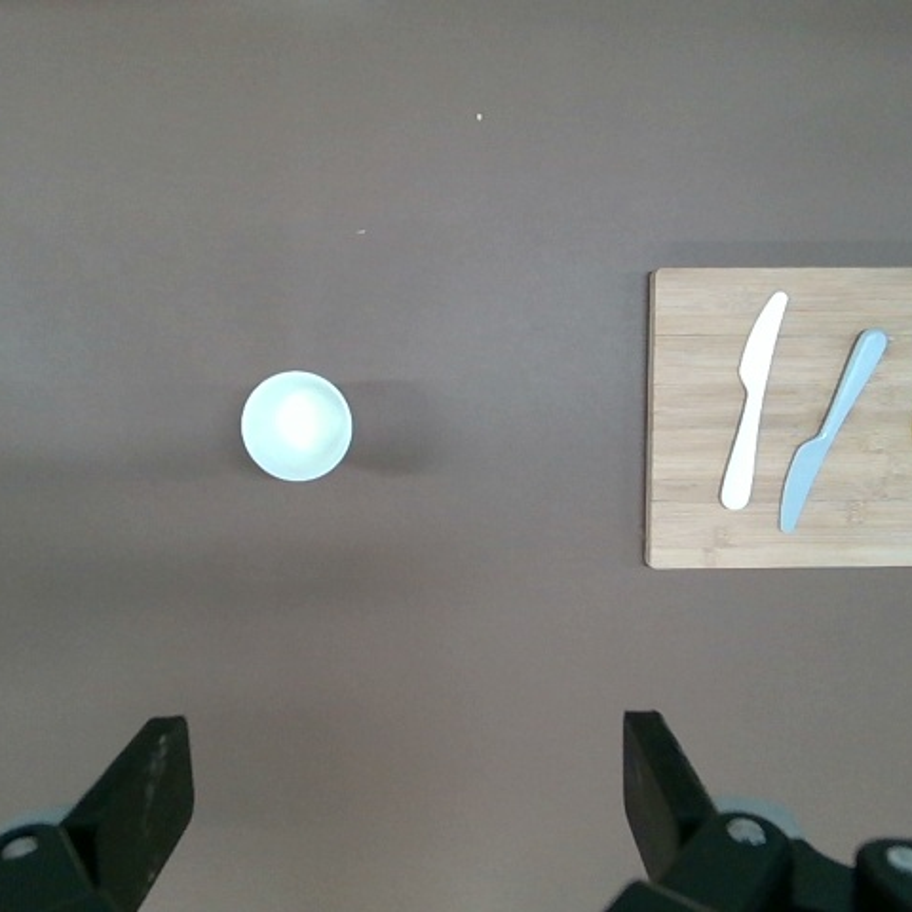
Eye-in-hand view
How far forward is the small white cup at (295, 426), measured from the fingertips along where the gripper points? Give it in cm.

35.3 cm

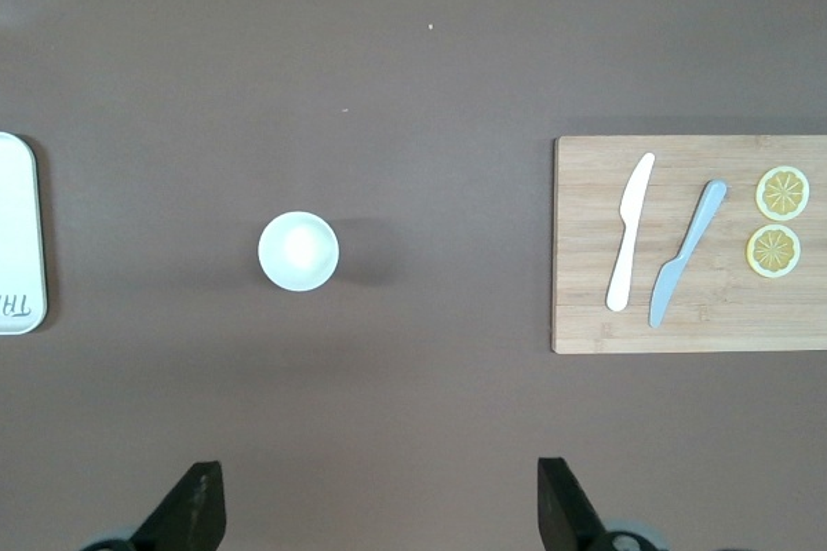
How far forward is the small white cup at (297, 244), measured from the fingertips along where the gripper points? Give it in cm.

35.3 cm

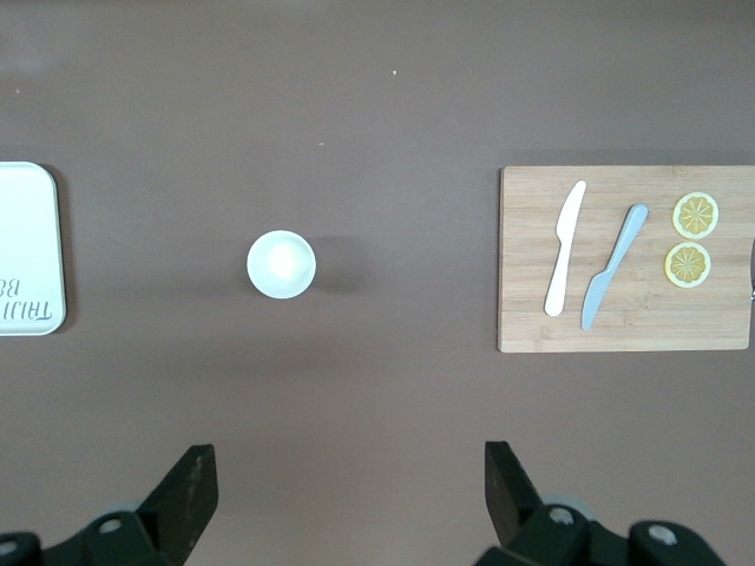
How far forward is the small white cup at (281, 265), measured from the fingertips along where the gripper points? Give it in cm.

35.3 cm

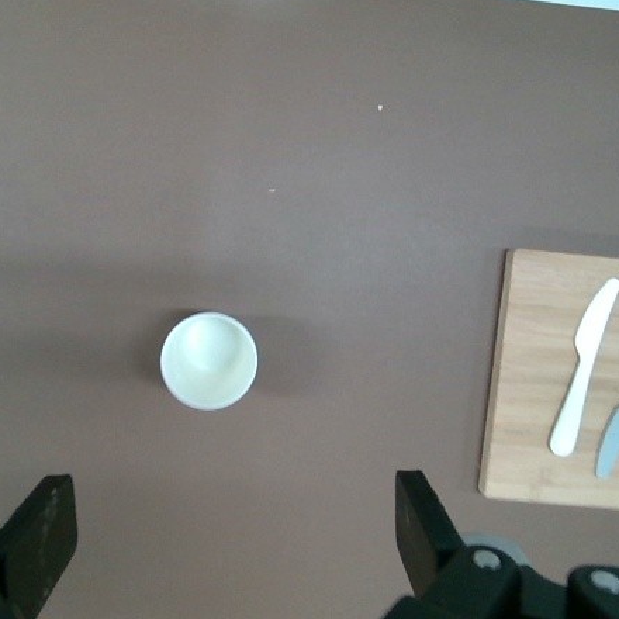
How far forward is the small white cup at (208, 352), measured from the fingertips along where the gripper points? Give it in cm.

26.9 cm

